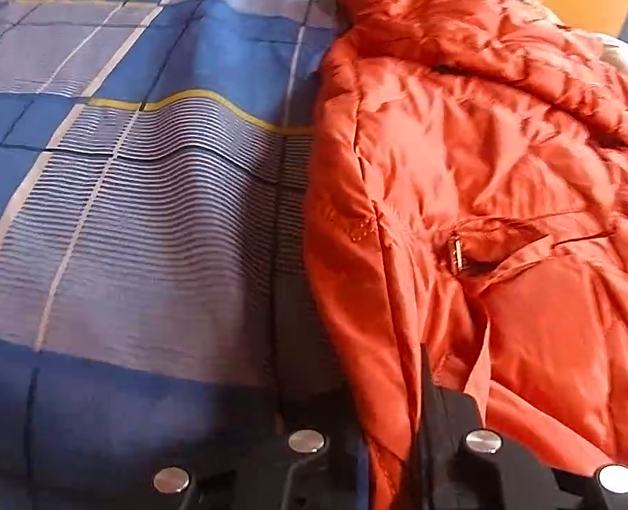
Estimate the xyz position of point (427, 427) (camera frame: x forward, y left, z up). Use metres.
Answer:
(0.083, -0.022, -0.036)

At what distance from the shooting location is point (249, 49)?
300 millimetres

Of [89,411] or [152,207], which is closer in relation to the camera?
[89,411]

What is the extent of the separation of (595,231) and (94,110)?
0.294 meters

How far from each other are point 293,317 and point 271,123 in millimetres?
128

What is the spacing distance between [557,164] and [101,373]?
24.8cm

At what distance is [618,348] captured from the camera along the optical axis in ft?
0.504

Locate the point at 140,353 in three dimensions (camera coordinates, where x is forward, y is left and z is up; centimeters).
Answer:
(14.8, 6.4, -3.5)

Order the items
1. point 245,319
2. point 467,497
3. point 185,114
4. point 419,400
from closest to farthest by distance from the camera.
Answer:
point 467,497 < point 419,400 < point 245,319 < point 185,114

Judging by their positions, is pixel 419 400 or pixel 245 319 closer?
pixel 419 400

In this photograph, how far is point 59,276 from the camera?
159mm

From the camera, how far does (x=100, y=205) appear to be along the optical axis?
0.609ft

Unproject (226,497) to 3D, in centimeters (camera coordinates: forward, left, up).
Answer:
(7.2, 1.8, -4.5)

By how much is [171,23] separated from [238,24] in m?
0.056

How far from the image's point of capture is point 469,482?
0.225 ft

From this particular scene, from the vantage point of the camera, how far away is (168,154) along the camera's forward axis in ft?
0.683

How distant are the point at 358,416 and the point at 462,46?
8.63 inches

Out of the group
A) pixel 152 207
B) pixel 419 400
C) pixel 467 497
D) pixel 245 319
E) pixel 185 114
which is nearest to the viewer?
pixel 467 497

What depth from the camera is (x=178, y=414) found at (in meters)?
0.137

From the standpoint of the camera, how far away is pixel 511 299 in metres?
0.160

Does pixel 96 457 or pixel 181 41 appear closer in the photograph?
pixel 96 457

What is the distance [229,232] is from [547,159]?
17.8 cm

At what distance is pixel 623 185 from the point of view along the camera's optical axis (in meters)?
0.237
